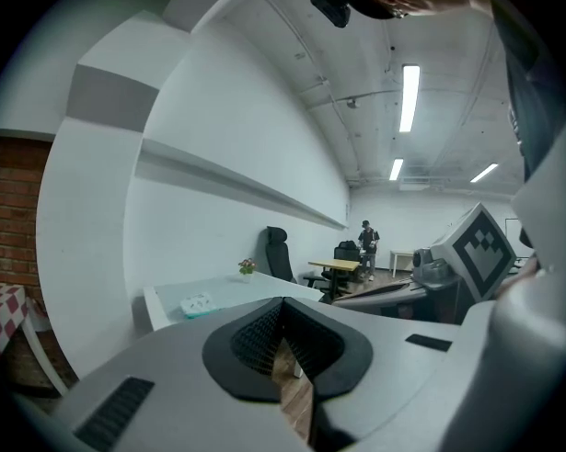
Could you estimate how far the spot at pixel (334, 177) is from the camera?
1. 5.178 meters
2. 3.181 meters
2
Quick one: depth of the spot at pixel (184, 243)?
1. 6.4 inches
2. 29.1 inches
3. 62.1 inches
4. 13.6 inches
2
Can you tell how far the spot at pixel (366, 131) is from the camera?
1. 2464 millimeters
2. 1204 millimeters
1
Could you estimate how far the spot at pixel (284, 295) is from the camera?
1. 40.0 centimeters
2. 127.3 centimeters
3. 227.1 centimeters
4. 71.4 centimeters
4
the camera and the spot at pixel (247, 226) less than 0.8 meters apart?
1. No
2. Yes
1
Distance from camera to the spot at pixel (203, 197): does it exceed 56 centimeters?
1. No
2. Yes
2
